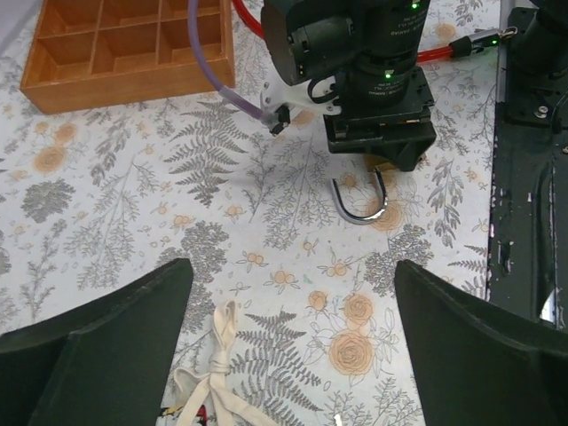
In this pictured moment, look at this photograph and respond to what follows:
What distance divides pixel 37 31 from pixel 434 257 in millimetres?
583

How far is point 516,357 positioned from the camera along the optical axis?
0.066 metres

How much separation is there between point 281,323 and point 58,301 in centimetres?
23.3

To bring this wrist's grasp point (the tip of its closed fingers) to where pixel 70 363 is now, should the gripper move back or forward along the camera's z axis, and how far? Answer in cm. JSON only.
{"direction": "back", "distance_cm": 7.6}

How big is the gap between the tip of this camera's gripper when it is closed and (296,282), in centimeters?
23.7

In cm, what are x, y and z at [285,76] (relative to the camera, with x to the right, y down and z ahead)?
(0.1, -9.7, 27.4)

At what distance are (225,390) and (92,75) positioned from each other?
1.308 ft

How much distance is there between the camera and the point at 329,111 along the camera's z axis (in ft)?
1.140

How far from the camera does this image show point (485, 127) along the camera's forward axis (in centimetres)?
44.0

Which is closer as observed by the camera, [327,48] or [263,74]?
[327,48]

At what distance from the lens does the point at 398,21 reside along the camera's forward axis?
265 mm

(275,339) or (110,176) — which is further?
(110,176)

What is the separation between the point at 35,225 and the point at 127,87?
19.9 centimetres

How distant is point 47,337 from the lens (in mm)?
74

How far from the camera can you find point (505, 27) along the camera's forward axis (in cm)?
50.9

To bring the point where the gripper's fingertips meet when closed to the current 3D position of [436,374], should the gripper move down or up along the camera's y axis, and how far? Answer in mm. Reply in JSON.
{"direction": "down", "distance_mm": 25}

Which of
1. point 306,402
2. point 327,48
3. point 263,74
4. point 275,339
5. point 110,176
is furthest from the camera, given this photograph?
point 263,74

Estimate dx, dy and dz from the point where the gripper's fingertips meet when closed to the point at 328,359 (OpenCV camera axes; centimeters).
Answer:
(3.8, 11.4, 19.5)

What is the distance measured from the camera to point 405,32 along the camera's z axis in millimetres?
273

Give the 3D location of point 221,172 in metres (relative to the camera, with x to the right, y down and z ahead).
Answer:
(-0.072, -0.047, 0.448)

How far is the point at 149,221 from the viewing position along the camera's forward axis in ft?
1.409

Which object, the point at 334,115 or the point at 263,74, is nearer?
the point at 334,115

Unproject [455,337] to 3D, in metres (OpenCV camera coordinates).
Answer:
(0.042, 0.031, 0.091)

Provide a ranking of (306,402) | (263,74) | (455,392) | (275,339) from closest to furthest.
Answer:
1. (455,392)
2. (306,402)
3. (275,339)
4. (263,74)

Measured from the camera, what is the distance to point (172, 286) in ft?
0.426

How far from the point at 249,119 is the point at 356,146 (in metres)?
0.170

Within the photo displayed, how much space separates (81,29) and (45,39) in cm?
8.2
